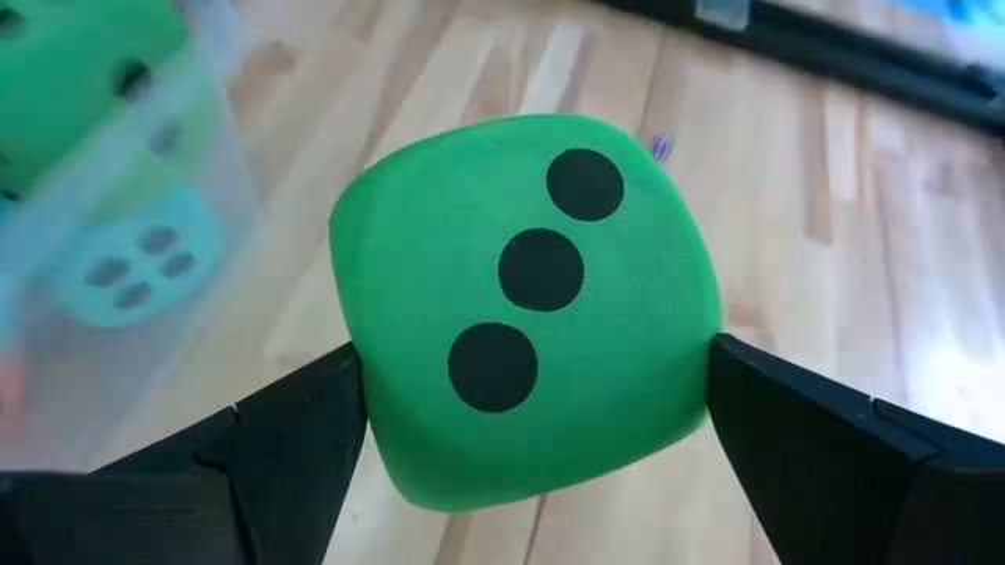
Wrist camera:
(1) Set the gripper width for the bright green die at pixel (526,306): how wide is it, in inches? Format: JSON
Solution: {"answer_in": 2.9}
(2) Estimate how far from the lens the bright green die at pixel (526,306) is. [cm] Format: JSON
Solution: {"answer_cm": 10.1}
